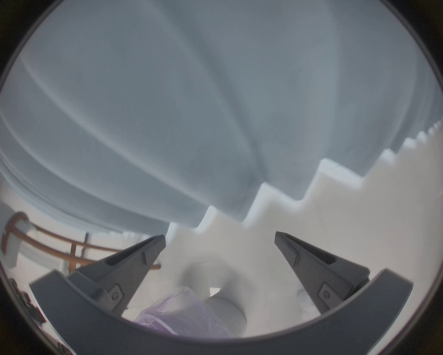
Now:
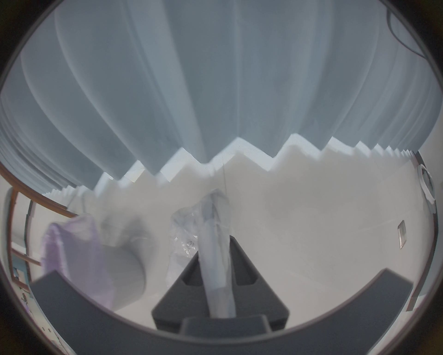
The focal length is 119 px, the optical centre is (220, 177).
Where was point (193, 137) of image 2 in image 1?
[296, 183]
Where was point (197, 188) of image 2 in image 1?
[295, 228]
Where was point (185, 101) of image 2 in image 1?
[309, 157]
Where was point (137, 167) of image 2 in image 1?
[212, 211]
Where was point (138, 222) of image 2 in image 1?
[233, 271]
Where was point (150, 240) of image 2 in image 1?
[250, 285]
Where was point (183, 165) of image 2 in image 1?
[271, 203]
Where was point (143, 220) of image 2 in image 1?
[240, 268]
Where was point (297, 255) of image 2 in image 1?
out of view
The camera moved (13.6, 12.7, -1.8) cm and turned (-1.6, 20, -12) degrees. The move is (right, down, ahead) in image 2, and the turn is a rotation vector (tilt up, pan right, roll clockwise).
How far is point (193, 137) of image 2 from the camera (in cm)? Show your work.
Match in image 1: (296, 183)
Lens distortion: too large to triangulate
Estimated depth ≈ 28.2 cm
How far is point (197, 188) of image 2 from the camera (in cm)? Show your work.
Match in image 1: (295, 228)
Lens distortion: too large to triangulate
Estimated depth ≈ 34.9 cm
